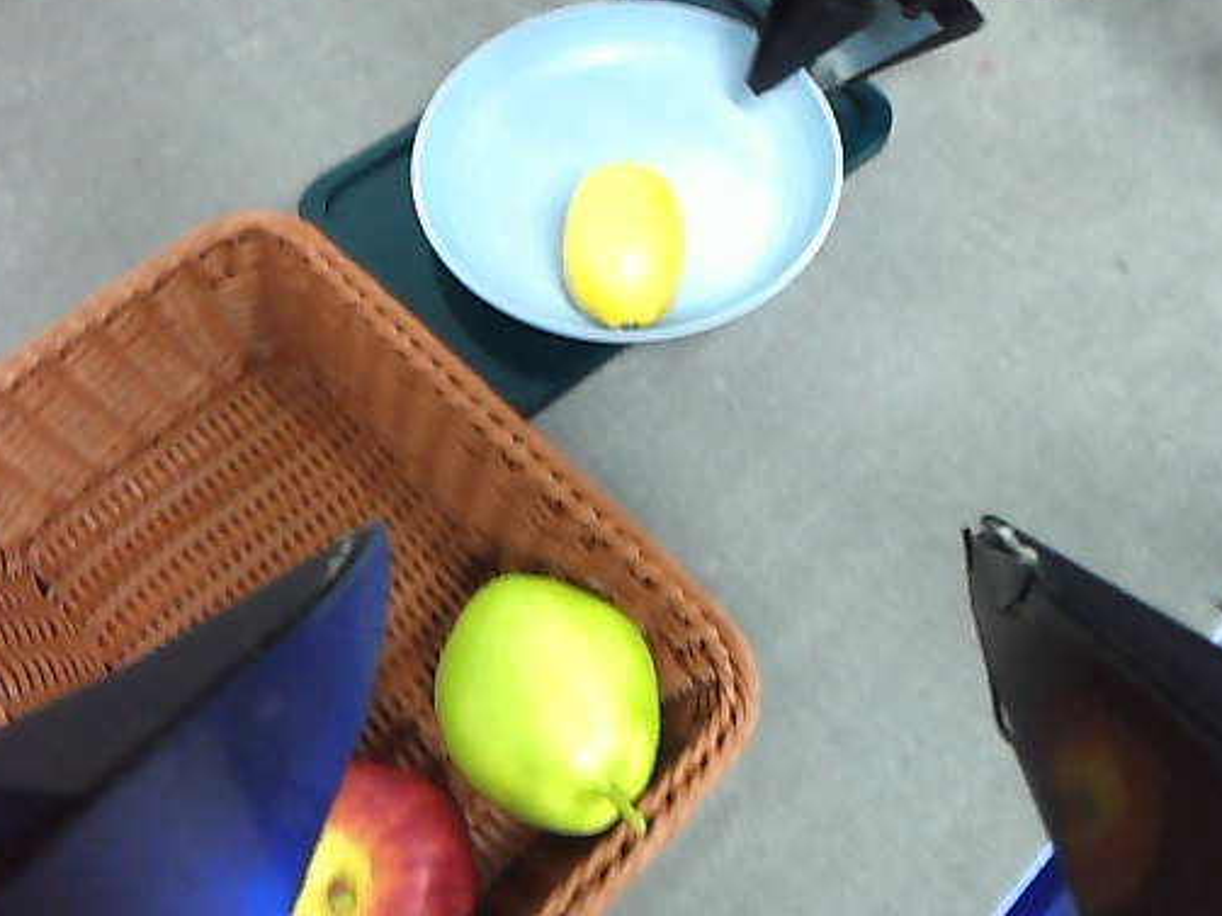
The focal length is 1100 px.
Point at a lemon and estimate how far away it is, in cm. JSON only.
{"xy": [623, 241], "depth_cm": 46.9}
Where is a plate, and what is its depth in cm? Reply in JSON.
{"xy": [521, 142], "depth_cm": 55.6}
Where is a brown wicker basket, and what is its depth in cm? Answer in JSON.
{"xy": [132, 453], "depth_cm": 46.3}
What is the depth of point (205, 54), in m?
0.59
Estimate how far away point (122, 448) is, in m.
0.46
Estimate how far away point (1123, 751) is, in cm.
9.8
